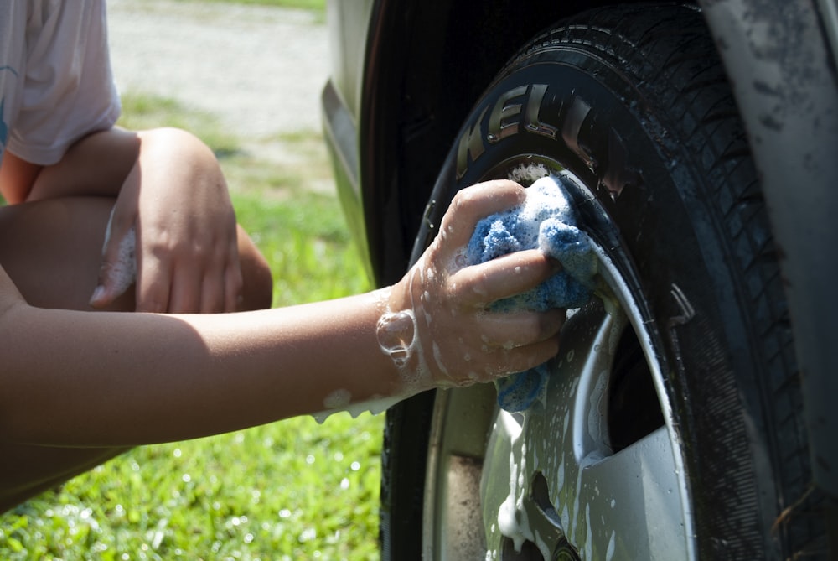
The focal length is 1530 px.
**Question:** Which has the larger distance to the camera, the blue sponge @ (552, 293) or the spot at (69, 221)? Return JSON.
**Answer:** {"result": "spot at (69, 221)"}

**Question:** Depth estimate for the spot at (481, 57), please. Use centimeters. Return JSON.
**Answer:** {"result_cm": 96.9}

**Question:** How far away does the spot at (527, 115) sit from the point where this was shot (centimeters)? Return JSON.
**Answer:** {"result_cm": 78.5}

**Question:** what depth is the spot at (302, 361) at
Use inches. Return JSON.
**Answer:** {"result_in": 31.1}

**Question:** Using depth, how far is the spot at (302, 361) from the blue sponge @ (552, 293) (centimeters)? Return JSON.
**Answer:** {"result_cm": 13.5}

